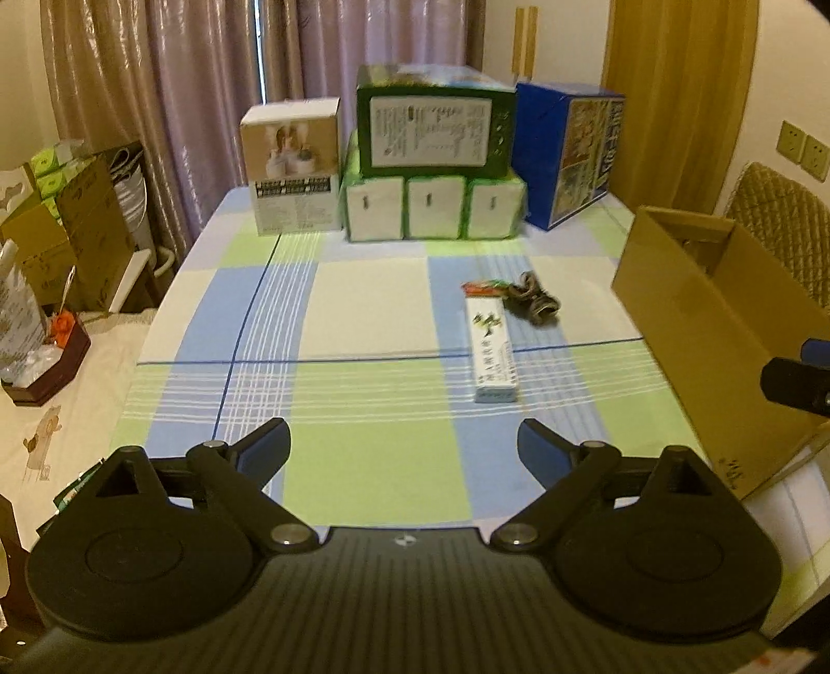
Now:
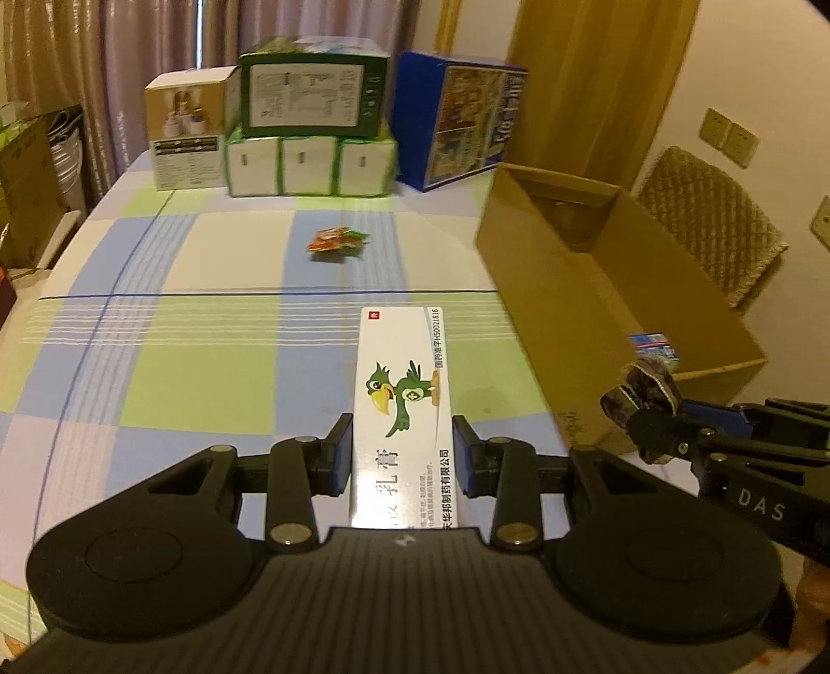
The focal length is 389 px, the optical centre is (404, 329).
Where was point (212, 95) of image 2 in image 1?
[321, 131]
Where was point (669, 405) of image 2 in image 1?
moved
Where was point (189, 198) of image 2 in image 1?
[300, 245]
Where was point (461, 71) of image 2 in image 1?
[580, 104]
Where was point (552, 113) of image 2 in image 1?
[645, 137]
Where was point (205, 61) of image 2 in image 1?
[271, 95]
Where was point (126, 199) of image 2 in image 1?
[224, 246]
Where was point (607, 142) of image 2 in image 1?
[694, 162]
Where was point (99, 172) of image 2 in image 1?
[166, 210]
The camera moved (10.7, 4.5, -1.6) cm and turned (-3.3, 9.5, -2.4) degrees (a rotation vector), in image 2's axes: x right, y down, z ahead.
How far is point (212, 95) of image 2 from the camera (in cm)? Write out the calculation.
Match in image 1: (321, 131)
Lens distortion: too large to triangulate
Estimated depth ~ 43.3 cm
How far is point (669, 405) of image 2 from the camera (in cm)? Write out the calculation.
Match in image 1: it moved, so can't triangulate
Estimated depth ~ 15.8 cm
